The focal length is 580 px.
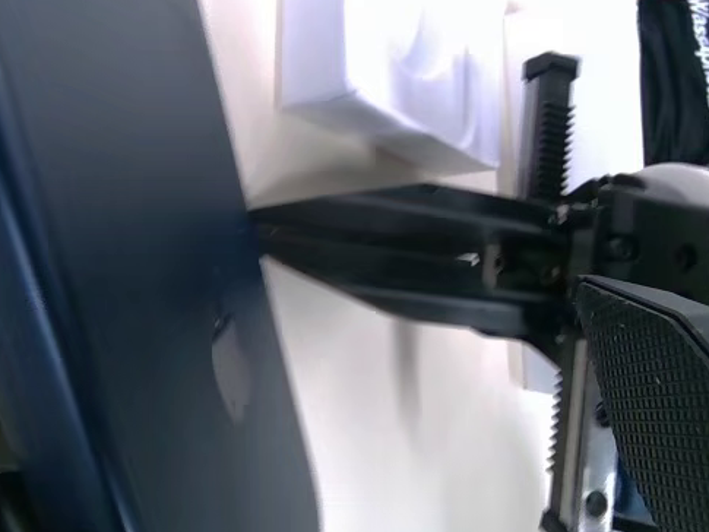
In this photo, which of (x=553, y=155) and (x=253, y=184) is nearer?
(x=253, y=184)

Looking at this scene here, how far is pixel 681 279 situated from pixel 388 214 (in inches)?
2.68

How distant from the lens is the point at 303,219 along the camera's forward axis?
117 mm

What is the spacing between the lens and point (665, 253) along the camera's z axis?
0.425 feet

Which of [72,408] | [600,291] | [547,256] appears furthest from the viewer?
[547,256]

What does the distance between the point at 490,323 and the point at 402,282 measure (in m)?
0.03

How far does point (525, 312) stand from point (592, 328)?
0.04 meters

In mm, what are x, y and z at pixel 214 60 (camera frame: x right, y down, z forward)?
(-28, -40, 111)

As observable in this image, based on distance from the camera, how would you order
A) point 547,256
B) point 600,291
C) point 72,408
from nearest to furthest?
1. point 72,408
2. point 600,291
3. point 547,256

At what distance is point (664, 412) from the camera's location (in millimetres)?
77

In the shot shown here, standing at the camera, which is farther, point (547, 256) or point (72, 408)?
point (547, 256)

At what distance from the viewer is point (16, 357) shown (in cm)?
5.4

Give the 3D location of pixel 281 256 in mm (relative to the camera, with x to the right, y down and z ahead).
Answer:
(-15, -2, 118)

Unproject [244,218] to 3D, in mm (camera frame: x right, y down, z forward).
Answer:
(-22, -9, 113)

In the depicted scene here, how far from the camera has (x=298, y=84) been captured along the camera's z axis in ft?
0.41

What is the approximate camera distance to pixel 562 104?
169 millimetres

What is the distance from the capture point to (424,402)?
18.6cm

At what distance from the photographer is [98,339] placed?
61 mm

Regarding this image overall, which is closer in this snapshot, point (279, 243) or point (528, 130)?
point (279, 243)

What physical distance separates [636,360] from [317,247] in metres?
0.06

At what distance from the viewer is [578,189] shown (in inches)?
5.61

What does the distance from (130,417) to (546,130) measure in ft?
0.47

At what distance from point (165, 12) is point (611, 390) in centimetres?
9.6
